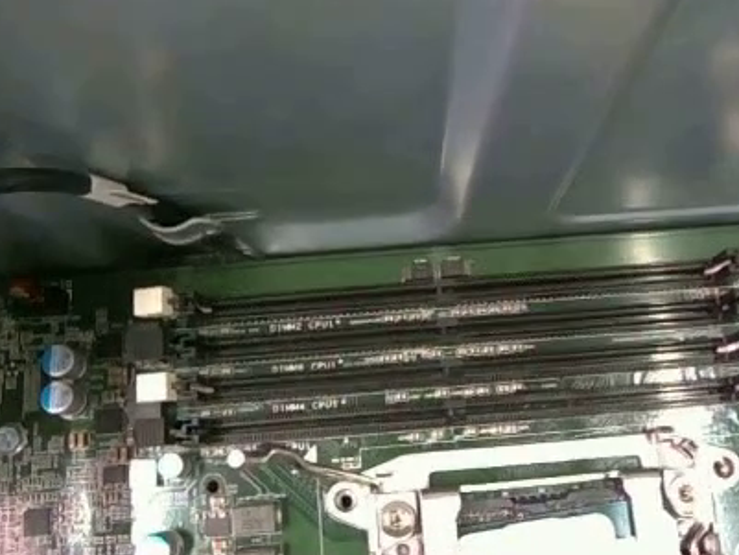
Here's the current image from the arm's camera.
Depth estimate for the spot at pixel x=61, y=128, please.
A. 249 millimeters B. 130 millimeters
B. 130 millimeters
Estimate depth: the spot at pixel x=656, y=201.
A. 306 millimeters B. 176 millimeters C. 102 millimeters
B. 176 millimeters
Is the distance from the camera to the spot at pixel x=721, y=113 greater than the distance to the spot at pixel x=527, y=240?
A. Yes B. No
B. No
